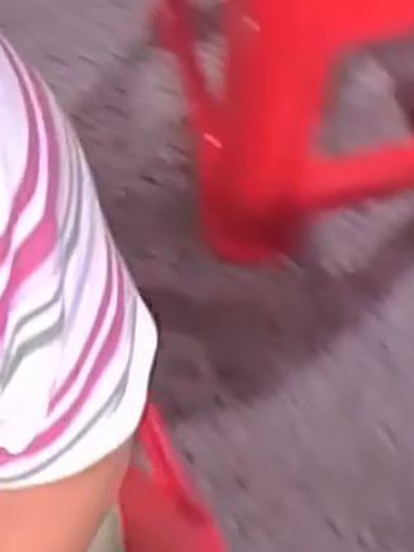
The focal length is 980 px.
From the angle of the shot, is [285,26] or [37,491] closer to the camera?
[37,491]

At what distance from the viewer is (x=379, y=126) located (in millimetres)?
1308

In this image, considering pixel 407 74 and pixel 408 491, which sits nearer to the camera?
pixel 408 491

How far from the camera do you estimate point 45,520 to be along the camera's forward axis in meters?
0.395

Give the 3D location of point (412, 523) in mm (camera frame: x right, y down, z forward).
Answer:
(227, 271, 1095)

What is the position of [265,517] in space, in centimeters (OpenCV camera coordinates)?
(6.6, 26.7, 111.6)

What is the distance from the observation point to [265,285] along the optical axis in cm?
116.4

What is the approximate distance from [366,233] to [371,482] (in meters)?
0.285

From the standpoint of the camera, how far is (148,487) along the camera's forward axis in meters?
0.855

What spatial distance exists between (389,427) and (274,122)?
38.2cm

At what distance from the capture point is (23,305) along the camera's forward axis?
0.294m

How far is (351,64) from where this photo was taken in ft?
4.041

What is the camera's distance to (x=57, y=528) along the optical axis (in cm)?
39.7

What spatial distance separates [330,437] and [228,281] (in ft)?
0.703

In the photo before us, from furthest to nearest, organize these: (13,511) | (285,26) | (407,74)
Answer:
(407,74), (285,26), (13,511)

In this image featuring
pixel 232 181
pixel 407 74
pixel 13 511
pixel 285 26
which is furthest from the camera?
pixel 407 74

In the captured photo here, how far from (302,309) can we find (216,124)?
0.821ft

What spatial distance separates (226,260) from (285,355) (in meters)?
0.132

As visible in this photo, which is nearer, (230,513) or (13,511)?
(13,511)

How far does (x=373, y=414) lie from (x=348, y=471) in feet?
0.226

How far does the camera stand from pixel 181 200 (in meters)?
1.193

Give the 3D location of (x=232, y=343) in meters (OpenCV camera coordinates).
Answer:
(0.031, 0.078, 1.159)

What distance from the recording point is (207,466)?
3.671 feet
